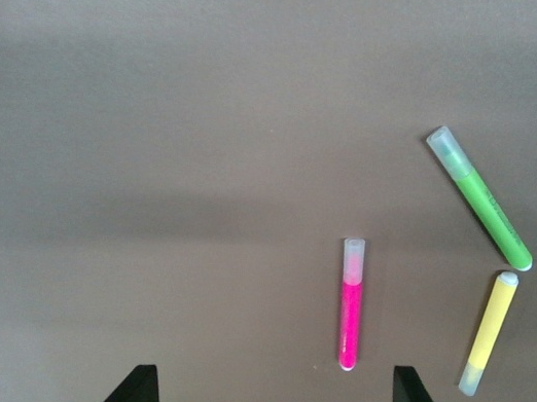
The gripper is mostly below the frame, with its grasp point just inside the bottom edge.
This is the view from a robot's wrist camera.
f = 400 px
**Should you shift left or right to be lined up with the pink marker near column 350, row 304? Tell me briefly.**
From what I can see, right.

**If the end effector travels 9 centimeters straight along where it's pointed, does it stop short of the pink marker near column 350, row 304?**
yes

